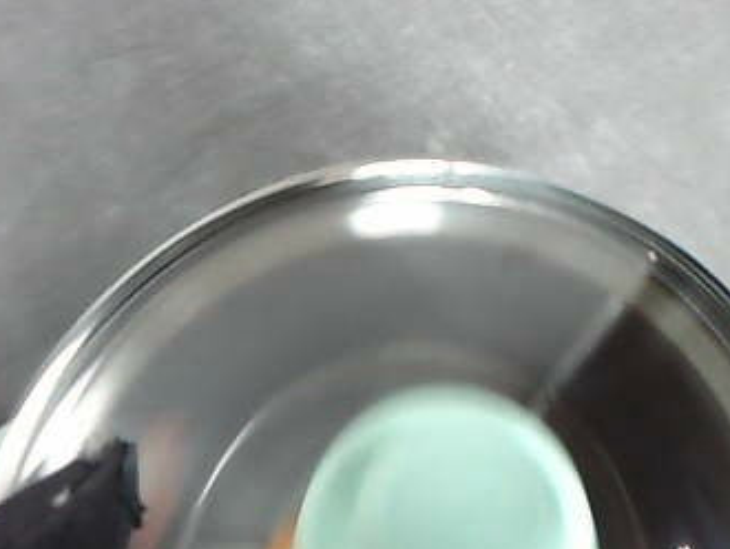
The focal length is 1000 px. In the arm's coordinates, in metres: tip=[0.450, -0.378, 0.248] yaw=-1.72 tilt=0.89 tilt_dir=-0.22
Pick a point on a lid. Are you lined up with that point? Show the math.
Lid: at (346, 288)
Spot straight below the gripper: (474, 521)
Gap right in the image ≈ -0.024 m
Gap up in the image ≈ 0.058 m
Image right, in the arm's axes = (cos(yaw), sin(yaw)) = (cos(-1.72), sin(-1.72)) = (-0.149, -0.989)
Image up, in the arm's axes = (-sin(yaw), cos(yaw)) = (0.989, -0.149)
Move = gap right · image right + gap up · image up = -0.024 · (-0.149, -0.989) + 0.058 · (0.989, -0.149) = (0.061, 0.015) m
Target = tip + move = (0.450, -0.378) + (0.061, 0.015) = (0.511, -0.363) m
Length of the move = √(0.061² + 0.015²) = 0.063 m
Lined up (within 0.02 m)? 0.063 ≥ 0.02, so no
